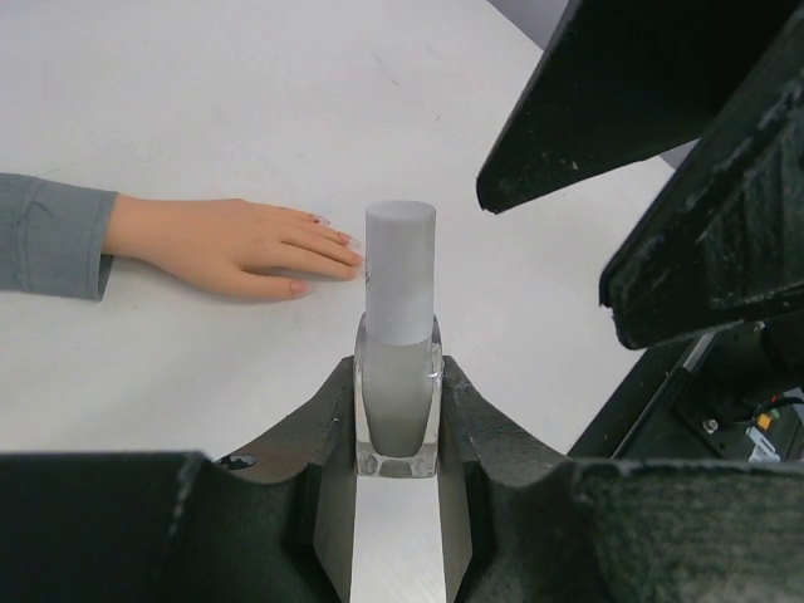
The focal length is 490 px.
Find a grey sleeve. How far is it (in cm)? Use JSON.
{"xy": [54, 222], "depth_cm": 31.7}
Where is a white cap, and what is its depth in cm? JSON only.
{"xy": [400, 226], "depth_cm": 9.4}
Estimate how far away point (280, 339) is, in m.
0.384
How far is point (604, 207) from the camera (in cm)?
59.7
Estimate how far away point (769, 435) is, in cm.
49.8
